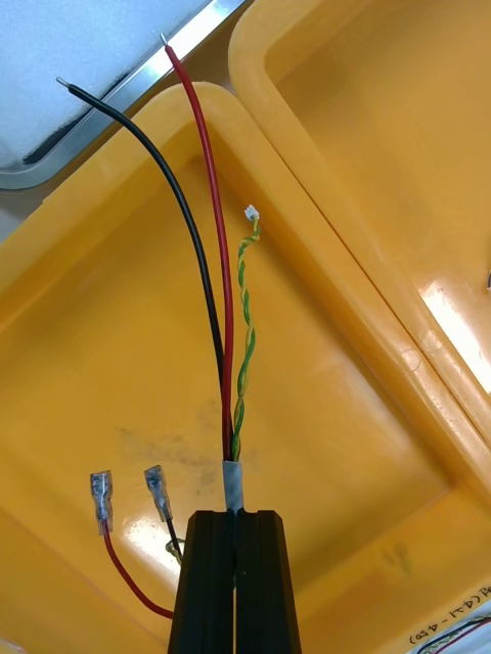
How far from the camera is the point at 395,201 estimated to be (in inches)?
9.71

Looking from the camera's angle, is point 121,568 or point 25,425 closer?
point 25,425

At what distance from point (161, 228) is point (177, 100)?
0.278 feet

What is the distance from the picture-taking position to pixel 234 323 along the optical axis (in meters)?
0.262

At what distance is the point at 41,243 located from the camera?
0.584ft

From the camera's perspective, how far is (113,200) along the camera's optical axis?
191 millimetres

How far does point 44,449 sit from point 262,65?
26.0 cm

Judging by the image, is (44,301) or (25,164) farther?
(44,301)

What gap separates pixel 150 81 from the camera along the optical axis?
0.680 feet

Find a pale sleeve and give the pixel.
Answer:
(235,483)

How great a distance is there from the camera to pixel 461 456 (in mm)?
224

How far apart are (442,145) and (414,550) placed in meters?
0.274

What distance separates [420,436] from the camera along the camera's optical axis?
0.289m

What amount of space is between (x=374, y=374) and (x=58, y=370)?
0.683 ft

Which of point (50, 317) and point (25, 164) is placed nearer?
point (25, 164)

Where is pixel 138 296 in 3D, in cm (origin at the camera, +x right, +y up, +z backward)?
(-6.1, 1.9, -25.1)

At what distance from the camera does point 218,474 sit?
0.941 ft

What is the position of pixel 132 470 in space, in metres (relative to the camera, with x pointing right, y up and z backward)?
(-0.073, -0.100, -0.281)
